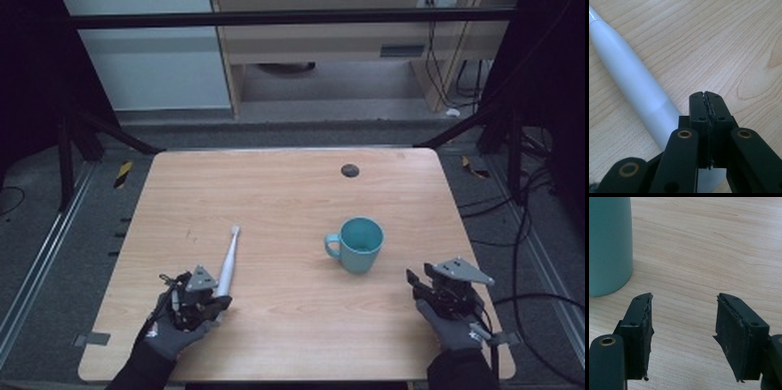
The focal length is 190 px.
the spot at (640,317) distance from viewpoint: 0.078 metres
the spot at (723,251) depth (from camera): 0.235 metres
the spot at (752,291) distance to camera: 0.197 metres
